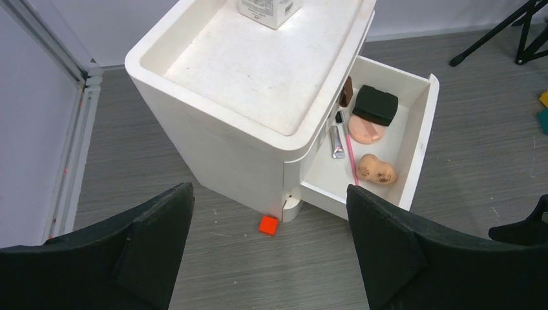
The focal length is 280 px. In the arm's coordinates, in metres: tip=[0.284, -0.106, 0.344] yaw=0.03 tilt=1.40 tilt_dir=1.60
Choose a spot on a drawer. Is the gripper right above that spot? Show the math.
Drawer: pixel (400, 148)
Spot straight below the gripper: (271, 274)
Gap right in the image: about 0.201 m
Gap up in the image: about 0.170 m
Image right, in the arm's axes = (cos(yaw), sin(yaw)) = (cos(0.03), sin(0.03)) = (1.000, 0.030)
Image up, in the arm's axes = (-sin(yaw), cos(yaw)) = (-0.030, 1.000)
Move = gap right * image right + gap up * image up = 0.201 * (1.000, 0.030) + 0.170 * (-0.030, 1.000) = (0.196, 0.176) m
Target = tip + move = (0.284, -0.106) + (0.196, 0.176) = (0.480, 0.070) m
Distance to move = sqrt(0.196^2 + 0.176^2) = 0.263 m
Lined up (within 0.02 m)? 0.263 >= 0.02, so no
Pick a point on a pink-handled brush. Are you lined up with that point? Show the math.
Pink-handled brush: pixel (349, 145)
Spot straight below the gripper: (271, 274)
Gap right in the image: about 0.121 m
Gap up in the image: about 0.175 m
Image right, in the arm's axes = (cos(yaw), sin(yaw)) = (cos(0.03), sin(0.03)) = (1.000, 0.030)
Image up, in the arm's axes = (-sin(yaw), cos(yaw)) = (-0.030, 1.000)
Move = gap right * image right + gap up * image up = 0.121 * (1.000, 0.030) + 0.175 * (-0.030, 1.000) = (0.116, 0.179) m
Target = tip + move = (0.284, -0.106) + (0.116, 0.179) = (0.400, 0.073) m
Distance to move = sqrt(0.116^2 + 0.179^2) = 0.213 m
Lined up (within 0.02 m)? 0.213 >= 0.02, so no
